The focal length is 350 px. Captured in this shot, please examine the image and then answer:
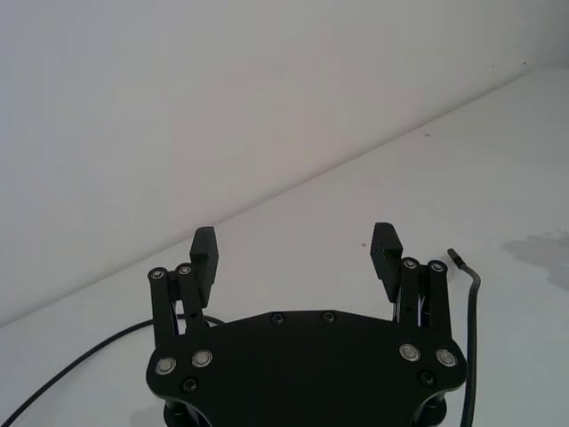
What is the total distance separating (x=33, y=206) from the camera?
1.168 feet

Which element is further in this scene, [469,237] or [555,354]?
[469,237]

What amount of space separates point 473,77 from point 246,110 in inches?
18.97

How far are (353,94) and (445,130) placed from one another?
0.184 metres

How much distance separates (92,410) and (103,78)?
0.319 meters

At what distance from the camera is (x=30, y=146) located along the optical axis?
0.340 metres

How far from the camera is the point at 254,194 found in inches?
20.74

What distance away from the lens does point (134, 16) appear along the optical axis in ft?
1.140

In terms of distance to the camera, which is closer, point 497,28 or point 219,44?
point 219,44

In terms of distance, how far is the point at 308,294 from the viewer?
0.362 m

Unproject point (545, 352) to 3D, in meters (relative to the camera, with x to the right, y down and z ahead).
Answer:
(0.190, 0.100, 0.252)

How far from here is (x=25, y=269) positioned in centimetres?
38.0

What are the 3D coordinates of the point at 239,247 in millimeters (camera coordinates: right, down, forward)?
(-56, 42, 447)

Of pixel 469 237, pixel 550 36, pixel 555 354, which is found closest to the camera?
pixel 555 354

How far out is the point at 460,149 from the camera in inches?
20.69

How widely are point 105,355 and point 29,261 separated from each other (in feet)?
0.442

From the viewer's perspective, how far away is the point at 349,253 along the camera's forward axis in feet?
1.327

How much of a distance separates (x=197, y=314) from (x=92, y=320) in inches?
12.95

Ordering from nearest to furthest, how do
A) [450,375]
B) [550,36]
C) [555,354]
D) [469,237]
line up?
[450,375], [555,354], [469,237], [550,36]

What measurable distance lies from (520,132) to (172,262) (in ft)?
1.767

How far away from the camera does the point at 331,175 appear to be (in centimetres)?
55.4

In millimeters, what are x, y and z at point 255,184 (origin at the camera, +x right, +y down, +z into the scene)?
(-42, -45, 522)

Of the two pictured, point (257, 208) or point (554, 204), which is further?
point (257, 208)
